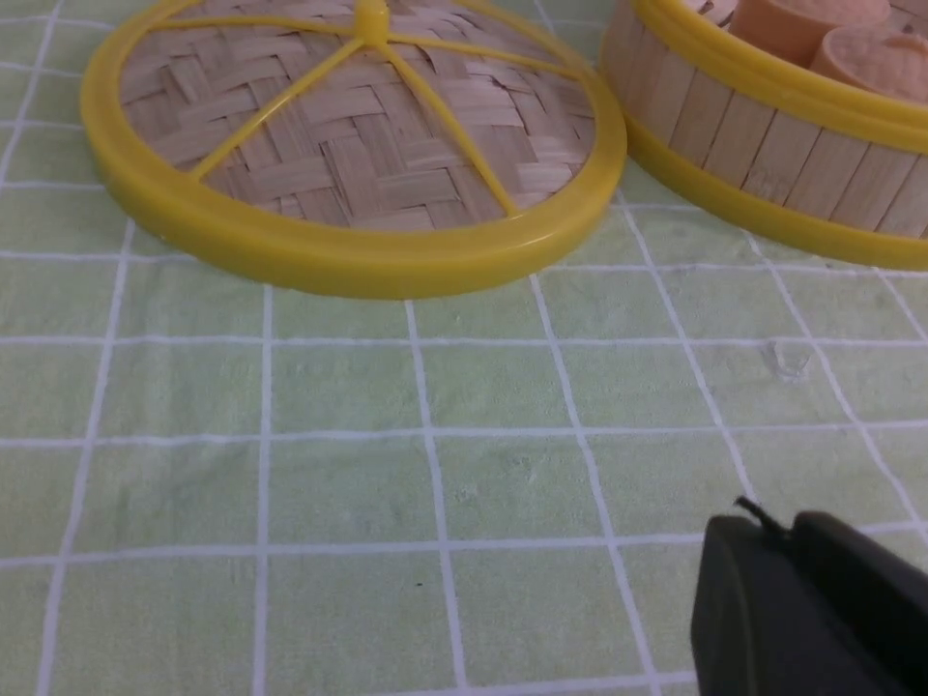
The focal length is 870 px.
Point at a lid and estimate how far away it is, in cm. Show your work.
Position in the image: (392, 119)
Endpoints: (127, 116), (594, 116)
Apparent size = 594 - 127 = 467 px
Real size ≈ 19.0 cm
Depth = focal length × real size / apparent size = 870 × 19.0 / 467 = 35.4 cm
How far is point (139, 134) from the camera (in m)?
0.321
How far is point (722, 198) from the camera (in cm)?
36.2
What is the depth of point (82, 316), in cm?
28.2
